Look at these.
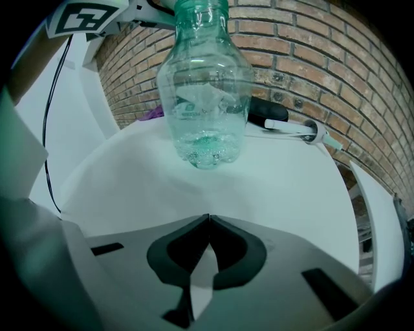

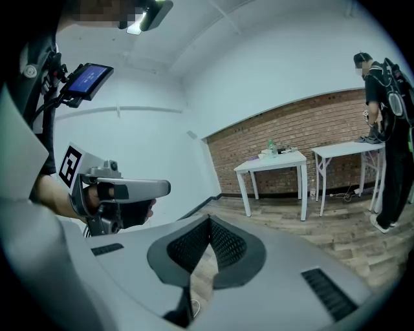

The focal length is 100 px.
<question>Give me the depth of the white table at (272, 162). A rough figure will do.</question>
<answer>974 mm, roughly.</answer>
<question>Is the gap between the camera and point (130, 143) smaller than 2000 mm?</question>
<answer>yes</answer>
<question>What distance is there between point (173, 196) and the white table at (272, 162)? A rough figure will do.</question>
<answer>I'd say 1548 mm.</answer>
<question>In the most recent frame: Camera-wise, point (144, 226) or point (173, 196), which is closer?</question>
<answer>I'd say point (144, 226).</answer>
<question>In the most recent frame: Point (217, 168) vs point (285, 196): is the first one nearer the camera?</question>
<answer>no</answer>
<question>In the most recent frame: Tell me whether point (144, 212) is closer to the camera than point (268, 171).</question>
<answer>yes</answer>
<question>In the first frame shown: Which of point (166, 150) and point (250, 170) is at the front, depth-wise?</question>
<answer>Point (250, 170) sits closer.</answer>
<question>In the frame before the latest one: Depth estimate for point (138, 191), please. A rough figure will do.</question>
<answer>About 136 mm from the camera.</answer>
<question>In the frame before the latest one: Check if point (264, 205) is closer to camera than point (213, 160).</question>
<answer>yes</answer>
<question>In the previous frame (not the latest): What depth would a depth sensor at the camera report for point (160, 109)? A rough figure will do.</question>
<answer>374 mm.</answer>
